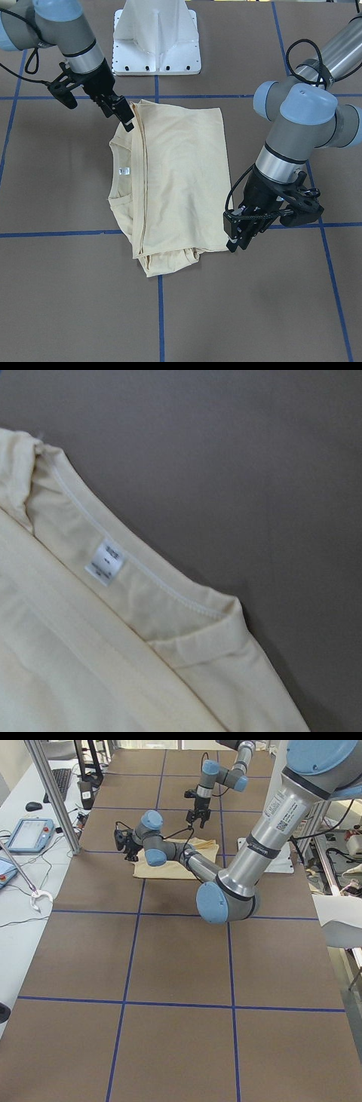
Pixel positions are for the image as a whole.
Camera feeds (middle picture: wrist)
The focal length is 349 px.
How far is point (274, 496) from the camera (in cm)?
20.0
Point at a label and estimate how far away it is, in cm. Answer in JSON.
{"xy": [105, 561], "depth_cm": 24.7}
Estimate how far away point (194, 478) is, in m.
0.216
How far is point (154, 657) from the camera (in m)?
0.231
